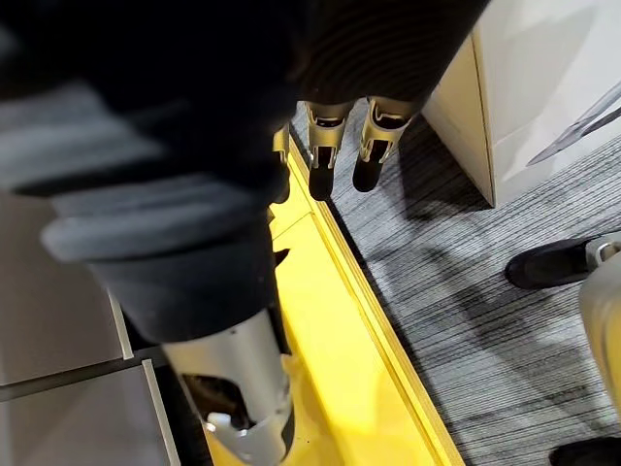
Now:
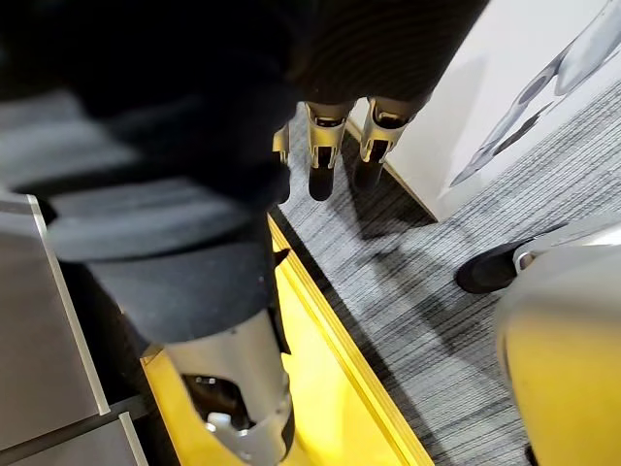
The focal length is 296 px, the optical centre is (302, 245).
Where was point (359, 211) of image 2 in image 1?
[407, 188]
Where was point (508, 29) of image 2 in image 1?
out of view
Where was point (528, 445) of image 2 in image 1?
[556, 448]
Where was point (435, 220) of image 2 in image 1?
[491, 206]
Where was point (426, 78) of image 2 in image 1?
on the gripper
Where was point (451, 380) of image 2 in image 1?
[481, 374]
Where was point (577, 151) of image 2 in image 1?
out of view
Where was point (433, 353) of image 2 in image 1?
[465, 345]
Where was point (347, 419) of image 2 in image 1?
[374, 395]
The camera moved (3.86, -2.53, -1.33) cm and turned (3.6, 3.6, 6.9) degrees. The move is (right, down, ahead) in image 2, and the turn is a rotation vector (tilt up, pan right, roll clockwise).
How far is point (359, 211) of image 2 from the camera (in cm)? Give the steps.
In image 1: (407, 188)
Lens distortion: small
Without the rotation = (407, 188) rotated by (-3.6, -3.6, -6.9) degrees = (379, 197)
Shift in x = 379 - 359 = 20 px
Pixels from centre = 379 - 302 = 77 px
Depth = (focal length · move right - pixels from centre · move ahead) / shift = (296 · 3.86 - 77 · (-1.33)) / 20 = (1142.56 - (-102.41)) / 20 = 1244.97 / 20 = 62.2 cm
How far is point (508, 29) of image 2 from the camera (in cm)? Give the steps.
In image 1: out of view, so can't triangulate
Estimated depth ≈ 16.0 cm
